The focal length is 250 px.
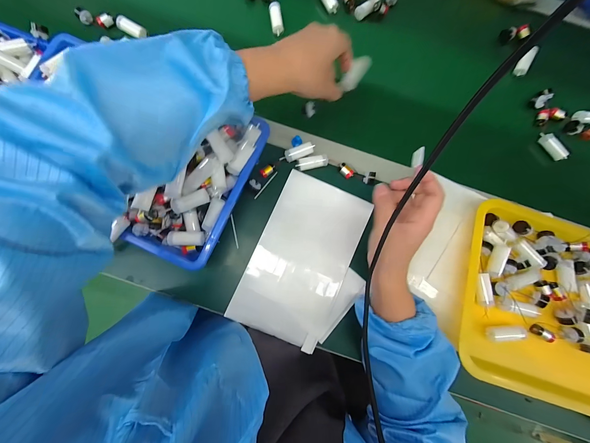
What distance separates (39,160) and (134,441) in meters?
0.188

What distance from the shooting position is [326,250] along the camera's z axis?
0.413m

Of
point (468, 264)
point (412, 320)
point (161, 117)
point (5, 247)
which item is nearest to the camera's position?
point (5, 247)

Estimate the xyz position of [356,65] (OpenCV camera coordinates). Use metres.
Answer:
(0.096, -0.242, 0.393)

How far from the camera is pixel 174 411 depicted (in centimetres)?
18.7

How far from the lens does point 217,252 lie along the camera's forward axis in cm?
41.6

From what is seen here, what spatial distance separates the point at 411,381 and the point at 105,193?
1.304ft

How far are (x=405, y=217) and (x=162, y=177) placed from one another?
0.925 ft

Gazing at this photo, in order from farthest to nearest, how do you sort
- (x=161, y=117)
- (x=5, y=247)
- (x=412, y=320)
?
1. (x=412, y=320)
2. (x=161, y=117)
3. (x=5, y=247)

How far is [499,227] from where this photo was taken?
0.380 meters

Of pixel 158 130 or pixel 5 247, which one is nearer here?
pixel 5 247

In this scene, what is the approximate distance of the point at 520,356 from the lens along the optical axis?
0.374m

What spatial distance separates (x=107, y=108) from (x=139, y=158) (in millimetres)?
46

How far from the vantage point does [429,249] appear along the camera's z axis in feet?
1.373

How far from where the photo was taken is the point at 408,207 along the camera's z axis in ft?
1.043

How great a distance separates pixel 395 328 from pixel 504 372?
0.185 m

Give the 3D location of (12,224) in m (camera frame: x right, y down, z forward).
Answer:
(-0.179, 0.002, 0.160)

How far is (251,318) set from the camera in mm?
395

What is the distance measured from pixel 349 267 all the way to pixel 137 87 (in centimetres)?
35.3

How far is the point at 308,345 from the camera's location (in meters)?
0.398

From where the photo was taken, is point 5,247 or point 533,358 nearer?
point 5,247

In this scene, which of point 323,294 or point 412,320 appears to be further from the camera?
point 323,294

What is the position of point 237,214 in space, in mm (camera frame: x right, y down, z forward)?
(-96, -12, 424)
